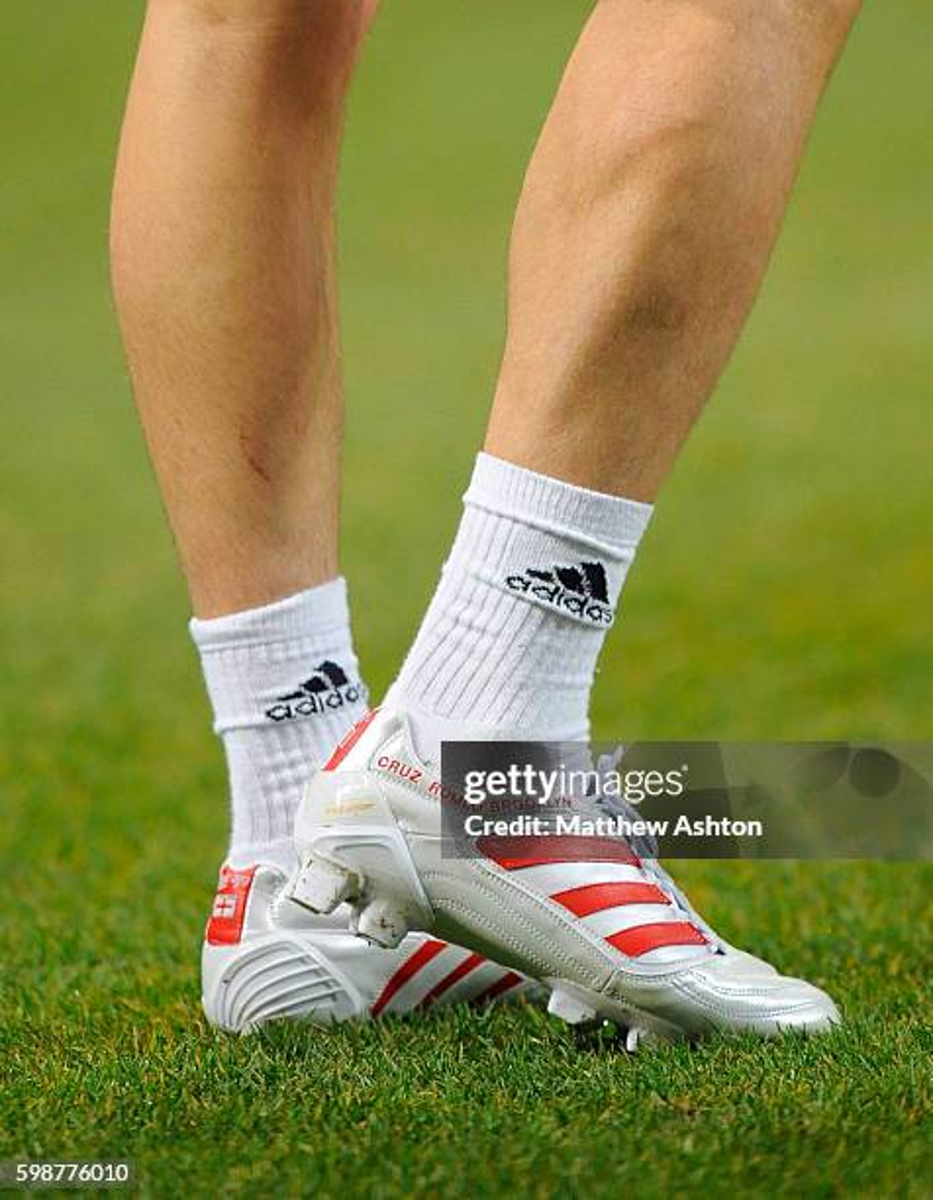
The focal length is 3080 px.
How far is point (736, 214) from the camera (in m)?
1.483
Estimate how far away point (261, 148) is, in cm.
166.4
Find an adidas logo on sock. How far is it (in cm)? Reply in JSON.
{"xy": [569, 591], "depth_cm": 152.8}
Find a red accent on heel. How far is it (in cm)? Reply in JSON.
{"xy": [230, 906], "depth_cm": 165.0}
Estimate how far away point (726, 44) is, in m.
1.481
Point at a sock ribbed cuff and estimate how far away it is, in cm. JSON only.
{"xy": [557, 506], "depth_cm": 150.7}
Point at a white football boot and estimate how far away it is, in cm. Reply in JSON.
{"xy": [532, 902], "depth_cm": 153.9}
